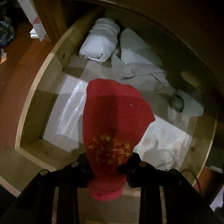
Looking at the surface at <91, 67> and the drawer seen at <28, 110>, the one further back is the surface at <91, 67>.
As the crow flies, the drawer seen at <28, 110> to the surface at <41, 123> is 0.072 metres.
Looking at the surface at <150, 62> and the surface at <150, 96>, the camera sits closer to the surface at <150, 62>.
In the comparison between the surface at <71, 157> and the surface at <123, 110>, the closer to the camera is the surface at <123, 110>.
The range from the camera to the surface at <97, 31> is 0.162 metres.
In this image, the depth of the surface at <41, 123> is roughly 0.172 metres.
